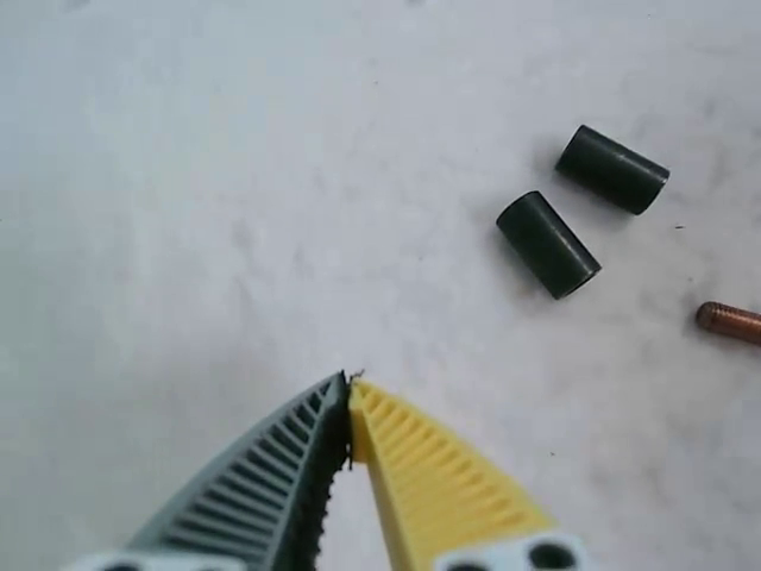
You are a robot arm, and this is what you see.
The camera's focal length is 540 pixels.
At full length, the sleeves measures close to 4 cm.
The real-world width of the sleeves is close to 2 cm.
